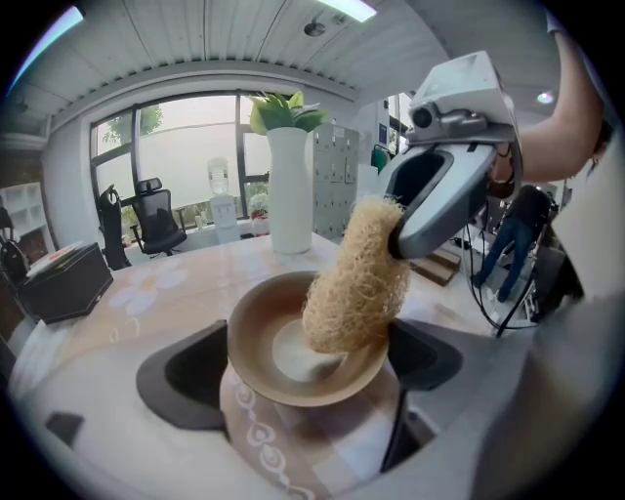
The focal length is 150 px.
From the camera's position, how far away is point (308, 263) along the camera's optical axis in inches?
10.35

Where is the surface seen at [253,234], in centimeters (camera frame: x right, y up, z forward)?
(-83.4, 21.9, 209.2)

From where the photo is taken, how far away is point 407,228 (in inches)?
3.53

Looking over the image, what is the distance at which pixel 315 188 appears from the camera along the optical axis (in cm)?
207.2

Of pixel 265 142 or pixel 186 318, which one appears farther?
pixel 265 142

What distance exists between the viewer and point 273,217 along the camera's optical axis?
270 mm

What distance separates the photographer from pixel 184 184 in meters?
1.737

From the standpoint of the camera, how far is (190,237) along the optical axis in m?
1.720

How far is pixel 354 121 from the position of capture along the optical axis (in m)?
2.335

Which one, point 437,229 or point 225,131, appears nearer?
point 437,229

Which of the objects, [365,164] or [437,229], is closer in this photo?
[437,229]

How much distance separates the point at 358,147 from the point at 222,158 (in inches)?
82.05

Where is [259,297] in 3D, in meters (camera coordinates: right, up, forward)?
(-0.045, -0.042, 0.123)

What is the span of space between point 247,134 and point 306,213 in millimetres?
2547

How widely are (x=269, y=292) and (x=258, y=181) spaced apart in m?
2.548

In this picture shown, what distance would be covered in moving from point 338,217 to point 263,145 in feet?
5.756

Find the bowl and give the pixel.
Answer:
[264,332]

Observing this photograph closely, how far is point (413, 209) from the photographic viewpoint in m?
0.094
